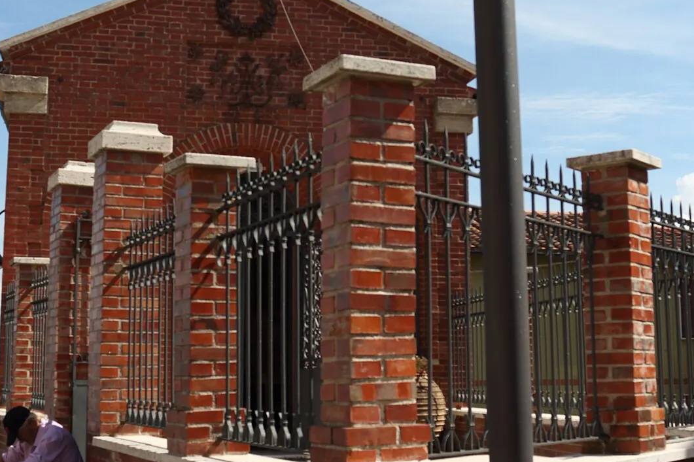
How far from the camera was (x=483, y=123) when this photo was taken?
2.84 m

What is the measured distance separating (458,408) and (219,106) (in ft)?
20.2

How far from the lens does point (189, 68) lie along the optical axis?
14337 mm

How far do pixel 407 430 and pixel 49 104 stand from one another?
408 inches

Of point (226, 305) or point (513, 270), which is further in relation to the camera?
point (226, 305)

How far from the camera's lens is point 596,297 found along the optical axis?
640cm

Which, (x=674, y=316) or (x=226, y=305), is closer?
(x=226, y=305)

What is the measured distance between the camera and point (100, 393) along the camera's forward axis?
7.98 meters

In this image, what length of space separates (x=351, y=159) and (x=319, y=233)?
2.89 ft

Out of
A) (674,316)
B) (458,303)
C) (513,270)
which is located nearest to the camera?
(513,270)

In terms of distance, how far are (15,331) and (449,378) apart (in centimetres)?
827

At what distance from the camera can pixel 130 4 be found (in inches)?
560

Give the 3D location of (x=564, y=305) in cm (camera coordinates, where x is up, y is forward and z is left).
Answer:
(-45, 634, -133)

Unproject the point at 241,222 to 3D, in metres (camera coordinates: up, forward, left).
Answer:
(0.05, 5.99, 0.61)

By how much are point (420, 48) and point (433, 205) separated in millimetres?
10355

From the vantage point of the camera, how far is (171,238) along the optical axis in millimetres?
6970

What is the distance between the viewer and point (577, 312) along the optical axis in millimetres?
6585

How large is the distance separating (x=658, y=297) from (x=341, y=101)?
3762 mm

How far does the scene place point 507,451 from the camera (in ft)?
9.06

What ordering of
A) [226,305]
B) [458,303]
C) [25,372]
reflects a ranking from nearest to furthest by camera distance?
[226,305]
[25,372]
[458,303]

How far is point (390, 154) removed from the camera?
4587mm

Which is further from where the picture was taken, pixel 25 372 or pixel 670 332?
pixel 25 372

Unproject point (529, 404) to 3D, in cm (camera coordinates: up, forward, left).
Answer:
(-47, 280, -49)
